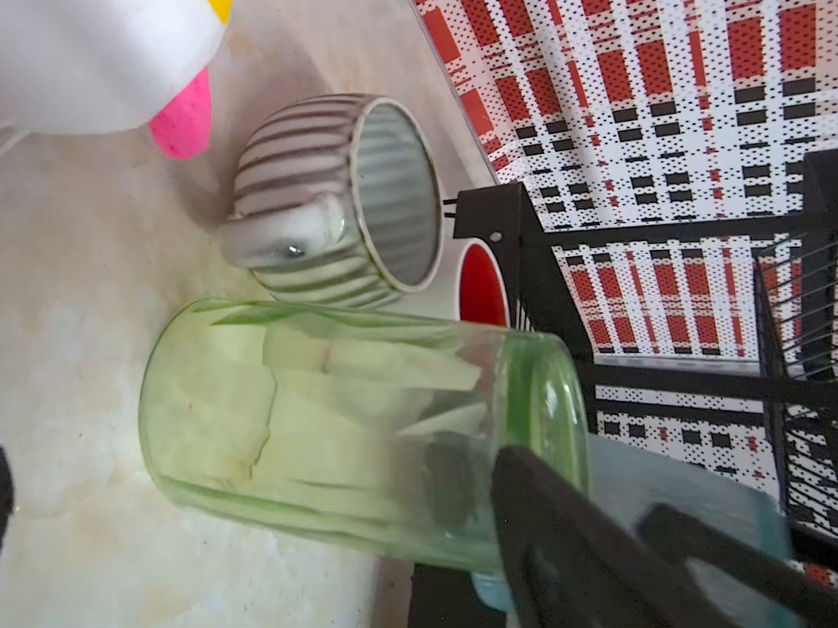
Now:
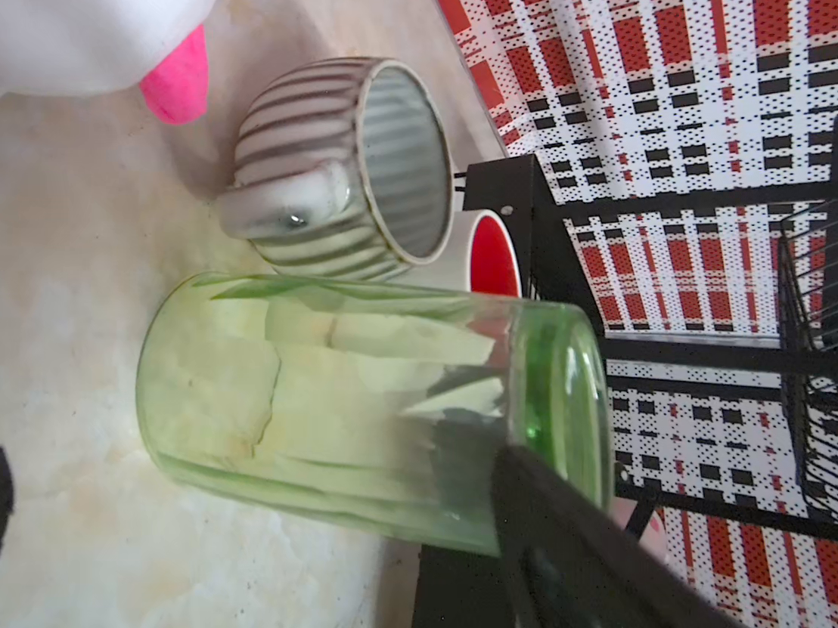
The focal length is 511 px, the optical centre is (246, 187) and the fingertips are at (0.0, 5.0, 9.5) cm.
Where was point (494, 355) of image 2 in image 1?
[480, 382]
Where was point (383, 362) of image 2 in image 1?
[375, 387]
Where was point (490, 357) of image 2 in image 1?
[477, 383]
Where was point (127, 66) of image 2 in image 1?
[140, 107]
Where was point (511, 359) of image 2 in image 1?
[495, 386]
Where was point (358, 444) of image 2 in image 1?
[353, 466]
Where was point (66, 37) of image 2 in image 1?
[86, 83]
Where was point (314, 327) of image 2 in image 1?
[309, 353]
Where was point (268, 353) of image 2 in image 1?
[265, 377]
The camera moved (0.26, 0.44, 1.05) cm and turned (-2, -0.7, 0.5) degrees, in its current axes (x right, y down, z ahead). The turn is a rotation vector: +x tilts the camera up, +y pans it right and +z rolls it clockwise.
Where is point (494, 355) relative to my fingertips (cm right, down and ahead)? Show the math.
In image 1: (480, 382)
Lens distortion: small
Without the rotation = (480, 382) rotated by (2, 0.7, -0.5) degrees = (486, 361)
Disparity in x = 486 - 494 = -8 px, too small to triangulate
Depth: about 12.6 cm
Right of the camera: about 6.1 cm
Down from the camera: about 3.9 cm
Offset = (right, down, depth) - fingertips = (6.1, 3.9, 12.6) - (0.0, 5.0, 9.5) = (6.1, -1.1, 3.1) cm
Would the fingertips close on that exact spot? no
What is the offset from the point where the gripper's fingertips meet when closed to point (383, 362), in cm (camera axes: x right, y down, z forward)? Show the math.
In image 1: (375, 387)
Lens distortion: small
Without the rotation = (375, 387) rotated by (2, 0.7, -0.5) degrees = (382, 366)
Disparity in y = 366 - 362 = 4 px, too small to triangulate
Depth: about 14.0 cm
Right of the camera: about 3.7 cm
Down from the camera: about 4.5 cm
Offset = (right, down, depth) - fingertips = (3.7, 4.5, 14.0) - (0.0, 5.0, 9.5) = (3.7, -0.5, 4.5) cm
Would the fingertips close on that exact spot? no
